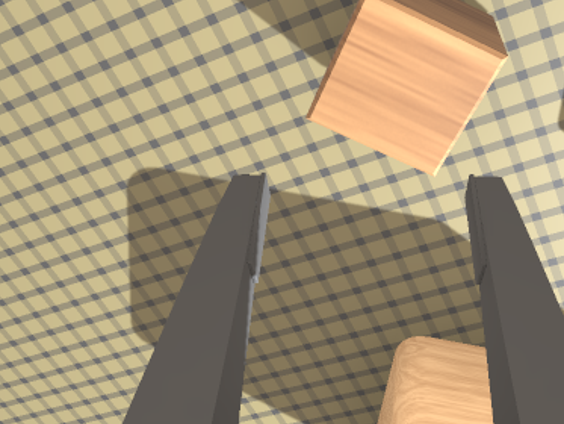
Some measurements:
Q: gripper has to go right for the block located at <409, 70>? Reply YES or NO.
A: YES
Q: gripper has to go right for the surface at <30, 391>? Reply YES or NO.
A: NO
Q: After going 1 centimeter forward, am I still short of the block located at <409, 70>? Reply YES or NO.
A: YES
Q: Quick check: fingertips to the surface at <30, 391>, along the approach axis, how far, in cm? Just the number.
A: 1.6
